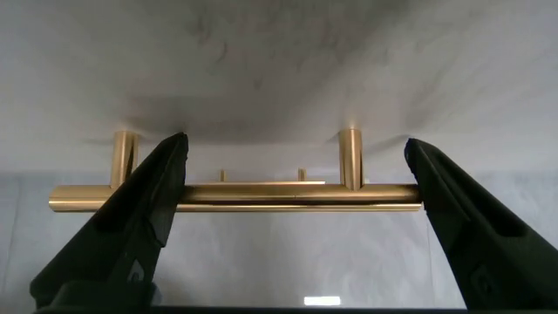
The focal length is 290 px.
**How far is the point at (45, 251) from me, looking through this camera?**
about 50.3 centimetres

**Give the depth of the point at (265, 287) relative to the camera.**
about 50.6 centimetres

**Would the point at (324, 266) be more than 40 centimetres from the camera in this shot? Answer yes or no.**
yes

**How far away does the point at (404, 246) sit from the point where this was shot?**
about 52.7 centimetres

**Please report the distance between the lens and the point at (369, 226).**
about 53.4 centimetres

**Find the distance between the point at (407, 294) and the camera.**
about 50.2 centimetres

